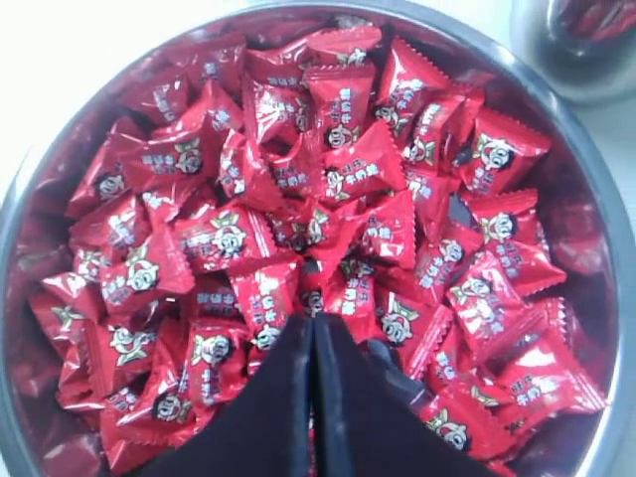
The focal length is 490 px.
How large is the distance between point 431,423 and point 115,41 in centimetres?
22.7

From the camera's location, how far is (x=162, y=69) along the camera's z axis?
204mm

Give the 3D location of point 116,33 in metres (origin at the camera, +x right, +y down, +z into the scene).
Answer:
(-0.101, -0.093, 0.249)

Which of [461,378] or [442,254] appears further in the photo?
[442,254]

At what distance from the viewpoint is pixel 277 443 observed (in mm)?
65

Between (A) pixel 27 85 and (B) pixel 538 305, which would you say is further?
(A) pixel 27 85

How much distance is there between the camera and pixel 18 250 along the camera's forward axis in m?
0.190

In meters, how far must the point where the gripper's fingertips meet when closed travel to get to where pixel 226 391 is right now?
0.073

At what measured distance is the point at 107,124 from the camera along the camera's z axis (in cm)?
21.0

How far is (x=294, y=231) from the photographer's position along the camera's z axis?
200 mm

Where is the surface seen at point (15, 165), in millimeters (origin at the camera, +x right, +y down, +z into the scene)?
(-143, -25, 236)

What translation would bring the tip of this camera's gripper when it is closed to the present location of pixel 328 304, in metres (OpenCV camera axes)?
(0.005, 0.000, 0.062)

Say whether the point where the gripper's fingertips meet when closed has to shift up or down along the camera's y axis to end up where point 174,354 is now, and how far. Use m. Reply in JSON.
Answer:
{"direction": "down", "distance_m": 0.021}

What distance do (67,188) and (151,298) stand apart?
0.228 feet

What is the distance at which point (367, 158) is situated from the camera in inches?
7.99

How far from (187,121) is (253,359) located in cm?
9.9

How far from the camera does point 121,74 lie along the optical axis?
0.665 feet

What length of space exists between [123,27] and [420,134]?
0.524 ft

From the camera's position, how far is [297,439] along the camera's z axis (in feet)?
0.220

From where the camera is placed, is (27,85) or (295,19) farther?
(27,85)

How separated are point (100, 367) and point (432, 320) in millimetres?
128

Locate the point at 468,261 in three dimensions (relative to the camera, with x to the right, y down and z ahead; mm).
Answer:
(62, 18, 201)

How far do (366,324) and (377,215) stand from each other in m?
0.046

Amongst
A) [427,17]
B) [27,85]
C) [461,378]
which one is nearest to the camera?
[461,378]

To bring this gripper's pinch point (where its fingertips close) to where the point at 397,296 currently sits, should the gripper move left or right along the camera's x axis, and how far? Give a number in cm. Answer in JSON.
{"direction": "right", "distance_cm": 3.2}

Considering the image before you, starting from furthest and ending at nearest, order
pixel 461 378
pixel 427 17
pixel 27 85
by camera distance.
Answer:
pixel 27 85, pixel 427 17, pixel 461 378

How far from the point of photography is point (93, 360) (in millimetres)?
189
